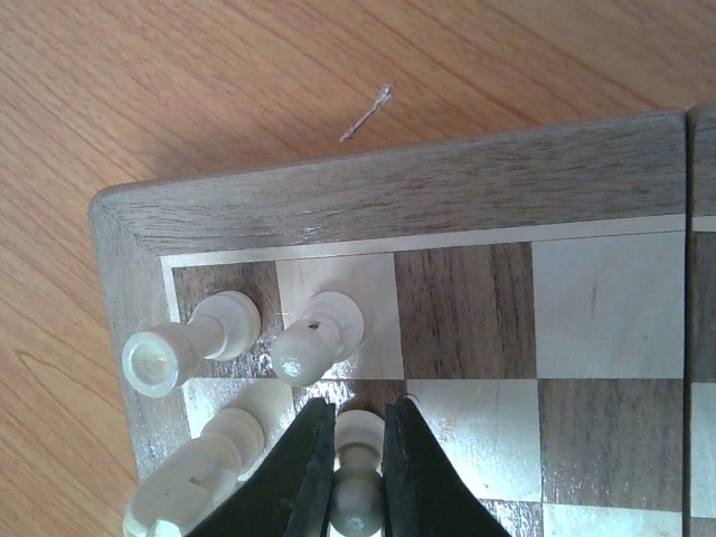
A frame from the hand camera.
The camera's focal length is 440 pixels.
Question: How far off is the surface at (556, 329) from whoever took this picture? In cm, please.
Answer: Around 9.4 centimetres

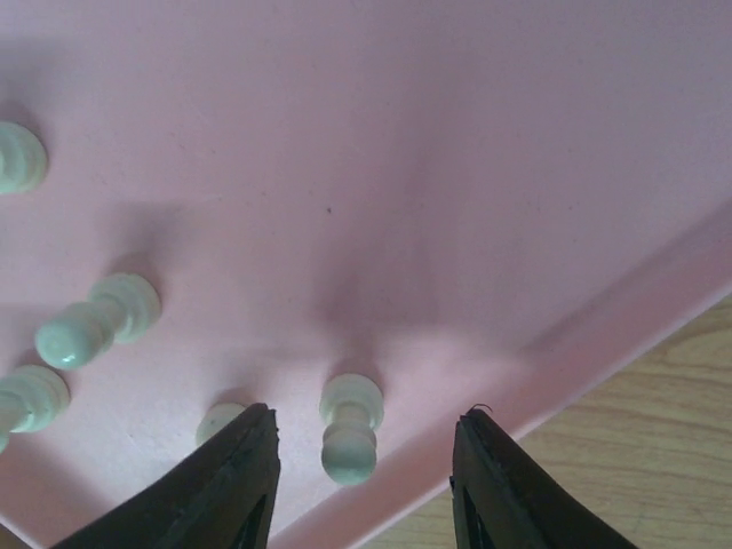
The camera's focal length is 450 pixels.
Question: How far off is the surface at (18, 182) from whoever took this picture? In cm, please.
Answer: Around 9.8 centimetres

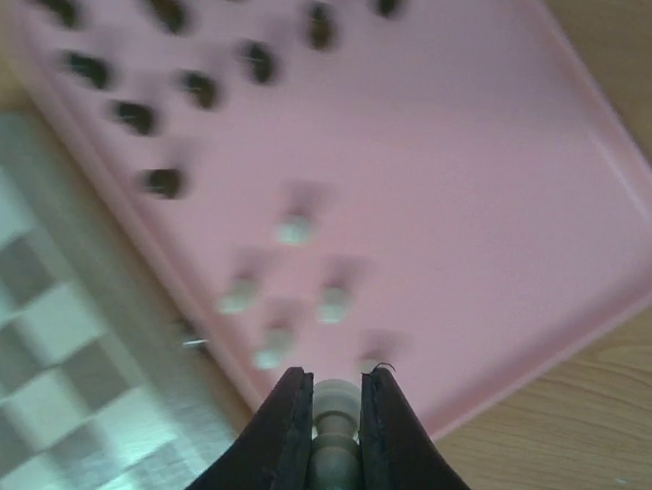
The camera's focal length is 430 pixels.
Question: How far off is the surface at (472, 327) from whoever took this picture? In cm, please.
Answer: Around 21.8 centimetres

